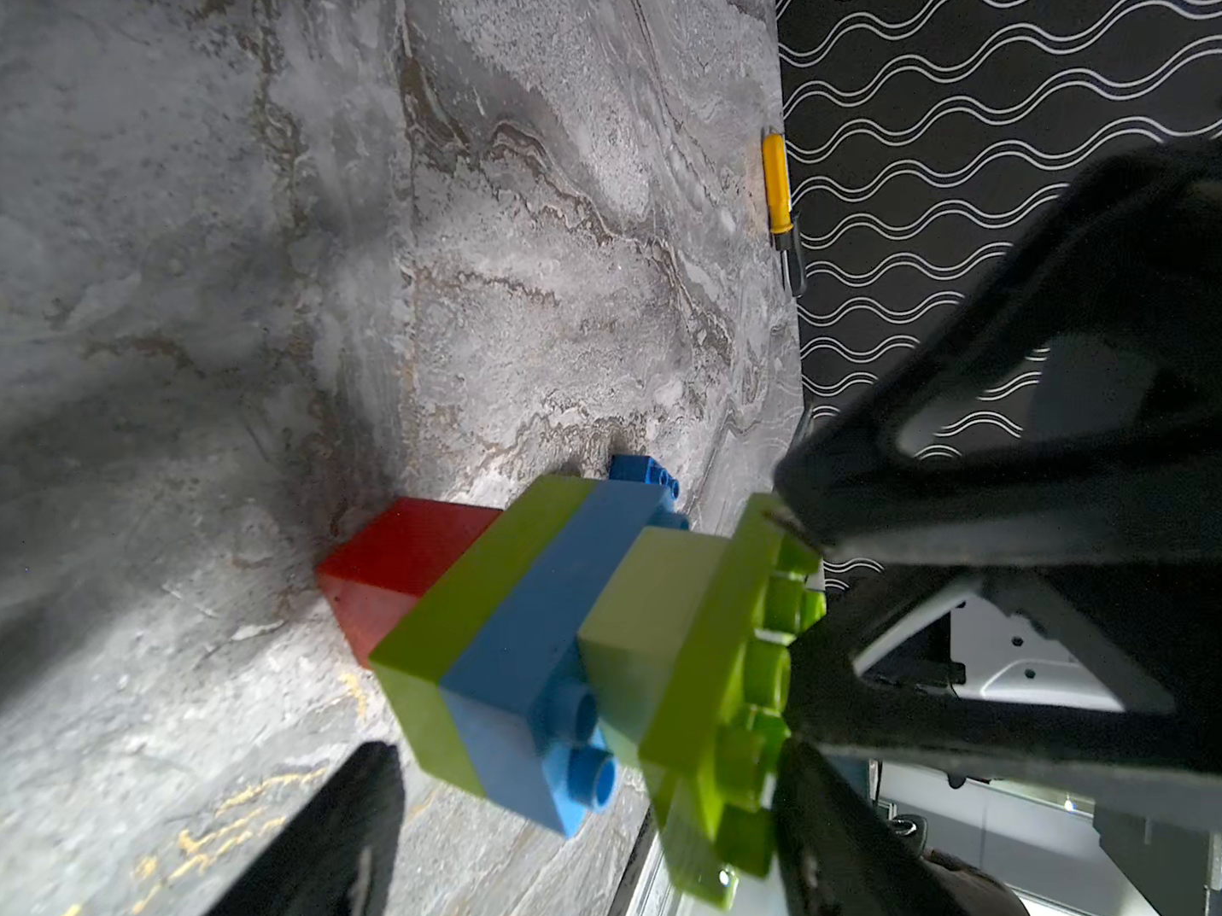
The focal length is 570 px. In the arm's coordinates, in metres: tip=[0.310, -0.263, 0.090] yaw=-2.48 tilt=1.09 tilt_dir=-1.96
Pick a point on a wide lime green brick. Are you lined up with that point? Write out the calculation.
Wide lime green brick: at (420, 650)
Going straight down, the gripper lands at: (588, 773)
Error right in the picture ≈ -0.005 m
Error up in the picture ≈ 0.015 m
Picture right, in the arm's axes = (cos(yaw), sin(yaw)) = (cos(-2.48), sin(-2.48)) = (-0.789, -0.614)
Picture up, in the arm's axes = (-sin(yaw), cos(yaw)) = (0.614, -0.789)
Move = error right · picture right + error up · picture up = -0.005 · (-0.789, -0.614) + 0.015 · (0.614, -0.789) = (0.013, -0.009) m
New position = tip + move = (0.310, -0.263) + (0.013, -0.009) = (0.323, -0.272) m
Length of the move = √(0.013² + (-0.009)²) = 0.016 m
Lined up (within 0.02 m)? 0.016 < 0.02, so yes
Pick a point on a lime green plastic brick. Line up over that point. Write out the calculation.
Lime green plastic brick: at (636, 624)
Going straight down, the gripper lands at: (588, 773)
Error right in the picture ≈ 0.009 m
Error up in the picture ≈ 0.022 m
Picture right, in the arm's axes = (cos(yaw), sin(yaw)) = (cos(-2.48), sin(-2.48)) = (-0.789, -0.614)
Picture up, in the arm's axes = (-sin(yaw), cos(yaw)) = (0.614, -0.789)
Move = error right · picture right + error up · picture up = 0.009 · (-0.789, -0.614) + 0.022 · (0.614, -0.789) = (0.006, -0.023) m
New position = tip + move = (0.310, -0.263) + (0.006, -0.023) = (0.316, -0.286) m
Length of the move = √(0.006² + (-0.023)²) = 0.024 m
Lined up already (within 0.02 m)? 0.024 ≥ 0.02, so no
